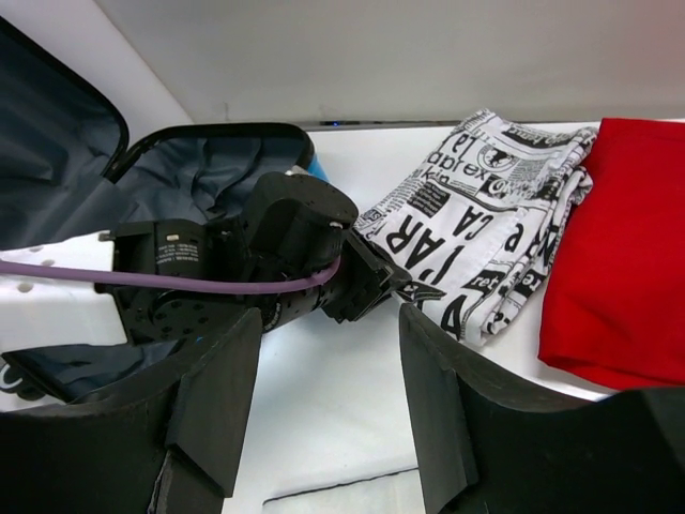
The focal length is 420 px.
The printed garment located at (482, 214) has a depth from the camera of 0.463 meters.
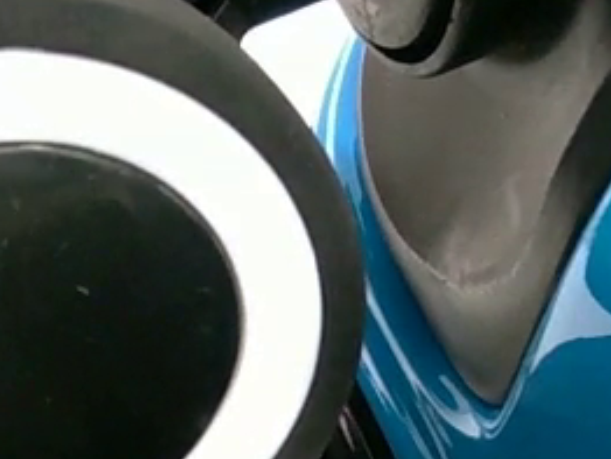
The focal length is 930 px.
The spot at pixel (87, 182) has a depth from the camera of 0.063 meters.
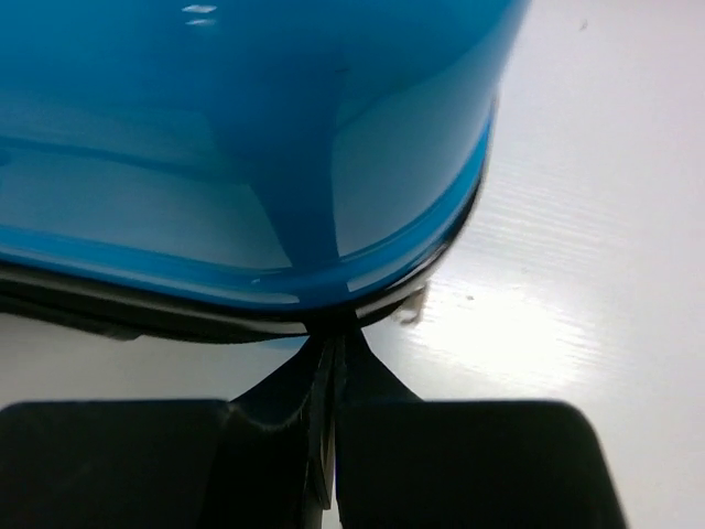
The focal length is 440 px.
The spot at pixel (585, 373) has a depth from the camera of 0.234 meters.
